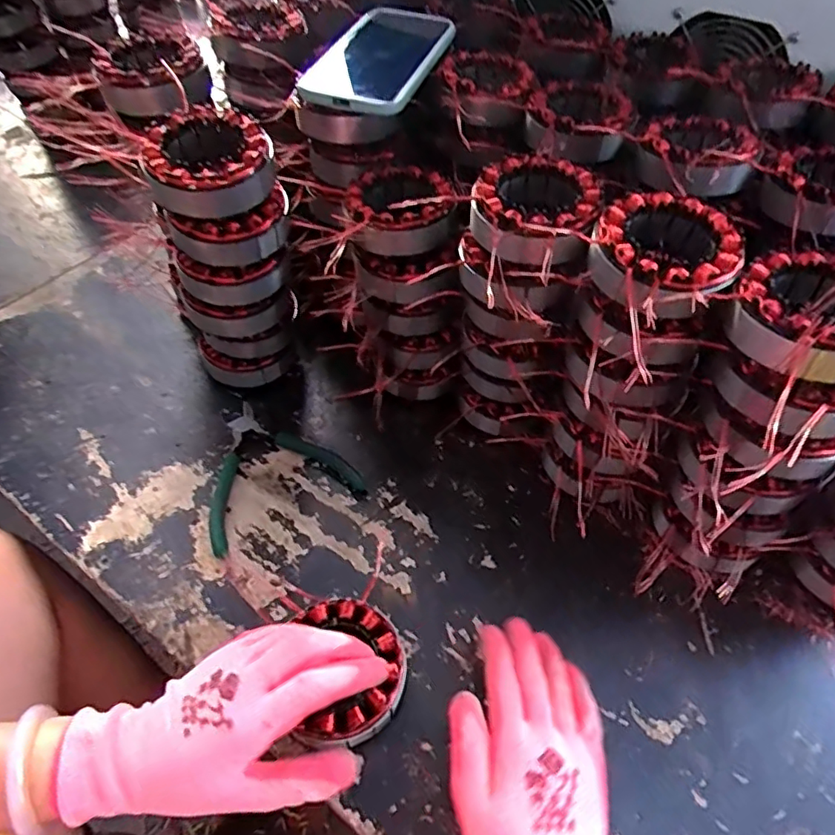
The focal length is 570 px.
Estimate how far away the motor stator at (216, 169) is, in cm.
41.8
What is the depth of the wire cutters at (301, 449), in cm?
50.2
